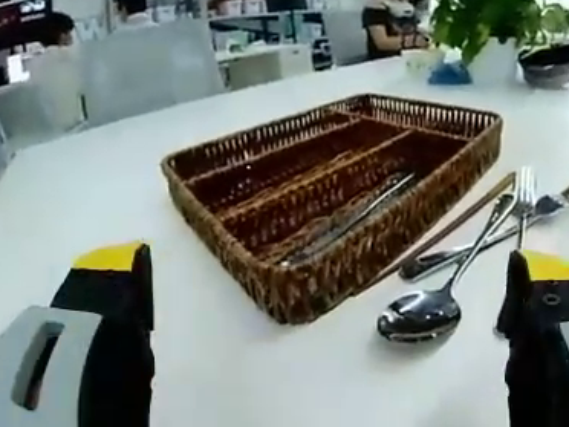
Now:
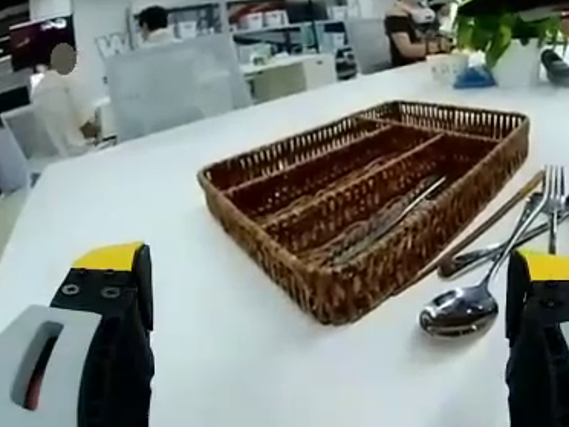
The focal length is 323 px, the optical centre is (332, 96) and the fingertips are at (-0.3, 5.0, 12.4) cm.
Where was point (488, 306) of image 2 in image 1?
[450, 312]
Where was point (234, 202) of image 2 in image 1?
[195, 193]
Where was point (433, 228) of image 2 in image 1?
[395, 228]
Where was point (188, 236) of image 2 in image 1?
[150, 226]
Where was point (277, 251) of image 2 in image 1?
[233, 246]
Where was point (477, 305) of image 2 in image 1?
[438, 311]
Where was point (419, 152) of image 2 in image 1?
[387, 147]
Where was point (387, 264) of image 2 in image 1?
[346, 263]
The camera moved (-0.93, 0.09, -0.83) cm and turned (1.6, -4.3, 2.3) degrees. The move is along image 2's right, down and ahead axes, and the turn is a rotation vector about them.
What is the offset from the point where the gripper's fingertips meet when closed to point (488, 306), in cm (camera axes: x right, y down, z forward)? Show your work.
Same point in image 1: (450, 312)
Lens distortion: too large to triangulate
Depth by eye: about 14.5 cm
Right of the camera: about 9.2 cm
Down from the camera: about 12.4 cm
From the fingertips = (right, down, depth) - fingertips = (9.2, 12.4, 14.5) - (-0.3, 5.0, 12.4) = (9.5, 7.4, 2.1) cm
Would closing now pinch that exact spot? no
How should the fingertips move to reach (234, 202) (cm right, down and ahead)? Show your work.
Same point in image 1: (195, 193)
Lens distortion: too large to triangulate
Depth by eye: about 30.0 cm
Right of the camera: about -9.8 cm
Down from the camera: about 10.6 cm
From the fingertips = (right, down, depth) - fingertips = (-9.8, 10.6, 30.0) - (-0.3, 5.0, 12.4) = (-9.5, 5.6, 17.6) cm
Would closing now pinch that exact spot? no
